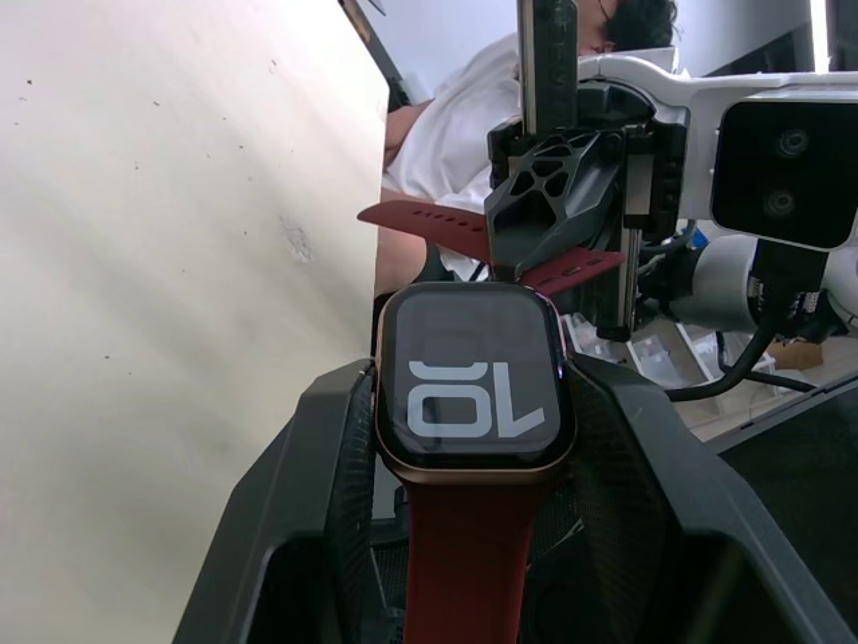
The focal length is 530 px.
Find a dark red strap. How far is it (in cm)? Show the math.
Location: (472, 533)
Endpoints: (410, 562), (526, 566)
Size in pixels = √((526 − 410)² + (566 − 562)²) = 116 px
True size ≈ 2.1 cm
Depth = focal length × true size ÷ size in pixels = 530 × 2.1 ÷ 116 = 9.6 cm
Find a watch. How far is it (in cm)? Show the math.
Location: (475, 415)
Endpoints: (385, 463), (565, 463)
Size in pixels = 565 − 385 = 180 px
True size ≈ 2.8 cm
Depth = focal length × true size ÷ size in pixels = 530 × 2.8 ÷ 180 = 8.2 cm
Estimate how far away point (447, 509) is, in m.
0.089
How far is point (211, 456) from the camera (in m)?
0.170
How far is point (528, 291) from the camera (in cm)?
10.3
